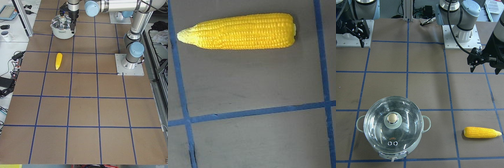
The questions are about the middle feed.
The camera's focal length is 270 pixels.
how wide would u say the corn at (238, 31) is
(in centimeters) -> 4.9
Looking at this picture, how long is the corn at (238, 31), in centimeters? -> 18.5
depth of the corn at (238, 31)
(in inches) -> 15.7
